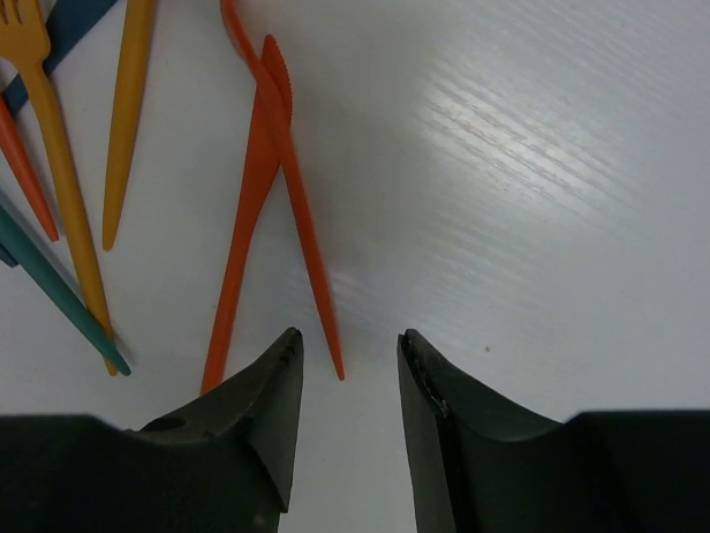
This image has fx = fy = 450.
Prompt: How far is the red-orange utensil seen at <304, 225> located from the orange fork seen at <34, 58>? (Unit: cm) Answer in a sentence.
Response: A string stretched from the red-orange utensil seen at <304, 225> to the orange fork seen at <34, 58> would measure 10.7 cm.

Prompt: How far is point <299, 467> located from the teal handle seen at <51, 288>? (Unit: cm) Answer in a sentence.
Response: A string stretched from point <299, 467> to the teal handle seen at <51, 288> would measure 13.8 cm.

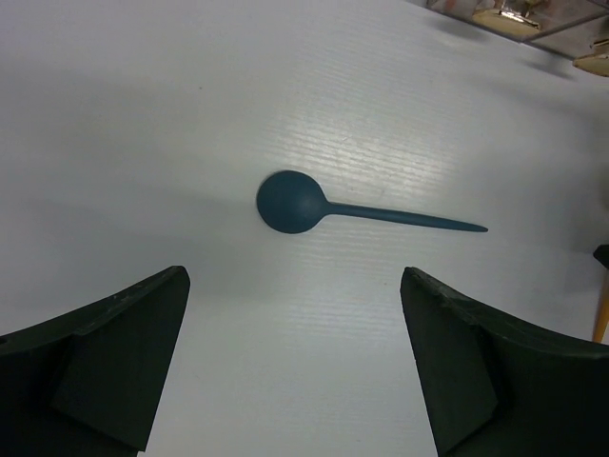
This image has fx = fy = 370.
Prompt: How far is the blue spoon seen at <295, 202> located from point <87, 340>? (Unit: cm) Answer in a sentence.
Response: A string stretched from the blue spoon seen at <295, 202> to point <87, 340> would measure 17.5 cm.

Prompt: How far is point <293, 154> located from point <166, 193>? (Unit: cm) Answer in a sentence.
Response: A string stretched from point <293, 154> to point <166, 193> would measure 8.5 cm.

